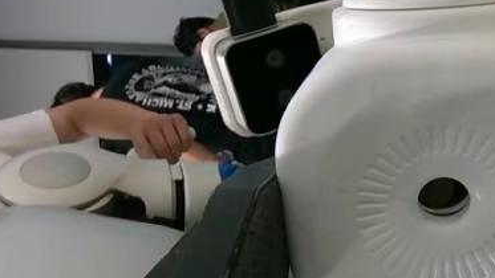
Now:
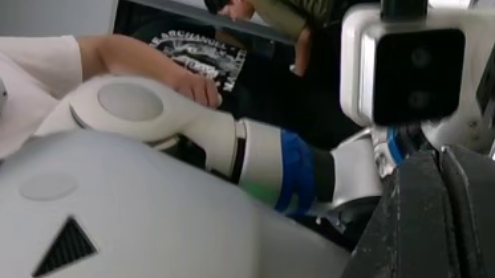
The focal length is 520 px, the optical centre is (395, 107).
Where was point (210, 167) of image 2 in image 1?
[151, 215]
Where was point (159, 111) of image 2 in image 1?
[87, 174]
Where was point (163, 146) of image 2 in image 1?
[95, 206]
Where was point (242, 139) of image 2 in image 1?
[179, 181]
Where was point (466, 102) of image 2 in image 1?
hidden
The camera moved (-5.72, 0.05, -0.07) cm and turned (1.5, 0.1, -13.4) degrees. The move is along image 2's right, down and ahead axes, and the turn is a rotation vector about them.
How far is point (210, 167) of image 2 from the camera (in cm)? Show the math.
Same point in image 1: (151, 215)
Lens distortion: small
Corrected for the turn = (151, 215) rotated by (-1.5, -0.1, 13.4) degrees = (129, 169)
Parallax in x = 129 - 210 = -81 px
Pixels from centre = 129 - 395 = -266 px
Depth = (focal length × move right - pixels from centre × move ahead) / parallax = (520 × (-5.72) - (-266) × (-0.07)) / (-81) = (-2974.4 - 18.62) / (-81) = -2993.02 / (-81) = 37.0 cm
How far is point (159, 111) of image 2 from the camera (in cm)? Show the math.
Same point in image 1: (87, 174)
Lens distortion: small
Corrected for the turn = (87, 174) rotated by (-1.5, -0.1, 13.4) degrees = (76, 114)
Parallax in x = 76 - 159 = -83 px
Pixels from centre = 76 - 395 = -319 px
Depth = (focal length × move right - pixels from centre × move ahead) / parallax = (520 × (-5.72) - (-319) × (-0.07)) / (-83) = (-2974.4 - 22.33) / (-83) = -2996.73 / (-83) = 36.1 cm
